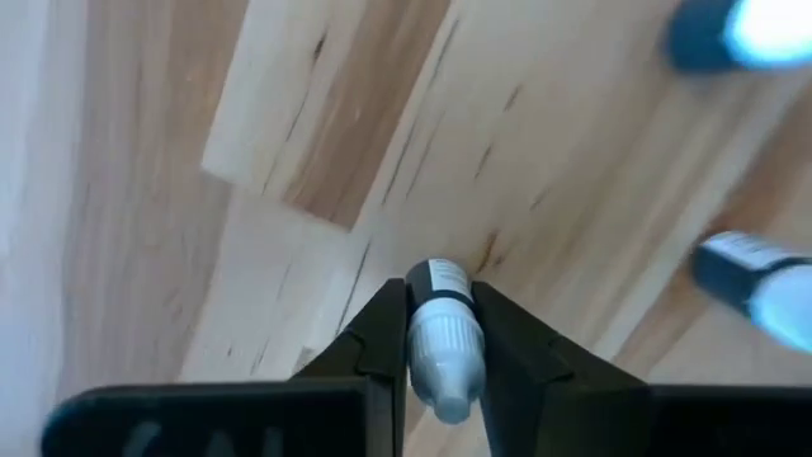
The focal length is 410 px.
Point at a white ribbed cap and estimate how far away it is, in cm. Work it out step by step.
Location: (447, 362)
Edge pixels: (410, 360), (482, 360)
Span in pixels = 482 − 410 = 72 px
Actual span ≈ 1.4 cm
Depth = focal length × actual span ÷ span in pixels = 410 × 1.4 ÷ 72 = 8.0 cm
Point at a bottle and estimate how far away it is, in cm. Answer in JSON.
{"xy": [751, 273], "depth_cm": 9.6}
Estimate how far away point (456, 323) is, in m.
0.085
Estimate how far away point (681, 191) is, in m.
0.110
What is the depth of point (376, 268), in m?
0.117
